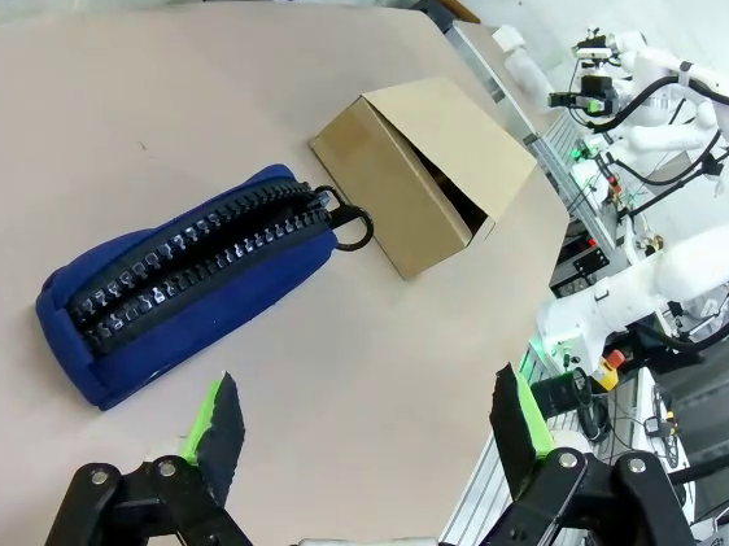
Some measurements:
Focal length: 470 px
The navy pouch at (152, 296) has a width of 7.0 cm.
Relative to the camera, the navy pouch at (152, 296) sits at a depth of 22.7 cm.
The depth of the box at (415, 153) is 45.4 cm.
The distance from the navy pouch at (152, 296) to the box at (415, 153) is 30.7 cm.
